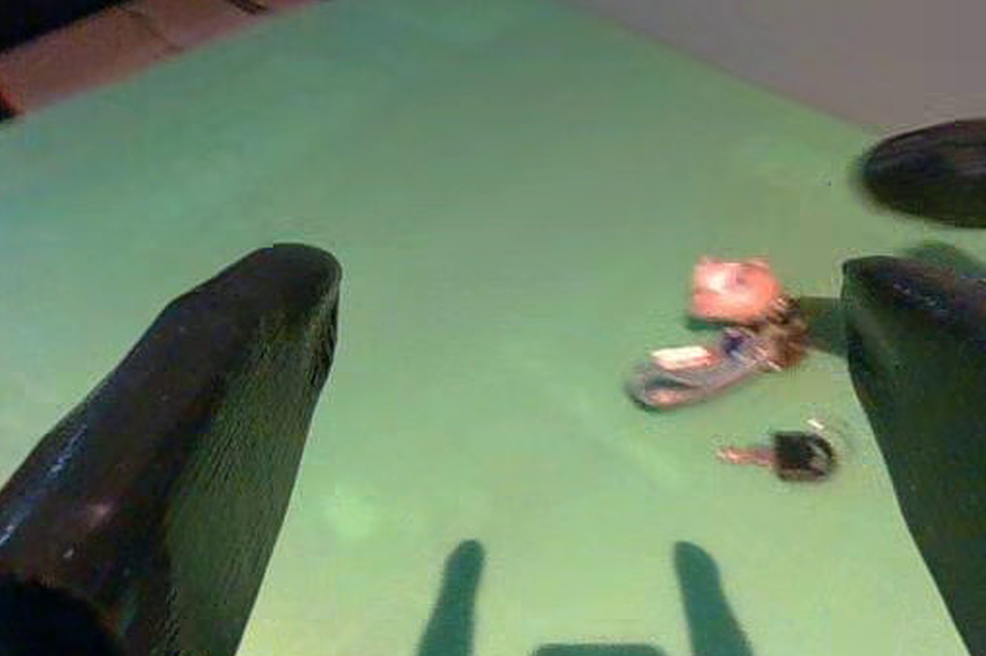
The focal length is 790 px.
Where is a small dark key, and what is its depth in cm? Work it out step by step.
Position in the image: (799, 457)
Edges: (719, 456), (835, 456)
Apparent size = 835 - 719 = 116 px
Physical size ≈ 4.4 cm
Distance from the camera = focal length · physical size / apparent size = 790 · 4.4 / 116 = 30.0 cm
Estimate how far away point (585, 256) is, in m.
0.392
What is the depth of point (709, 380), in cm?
32.5
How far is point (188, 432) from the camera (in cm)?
6.3
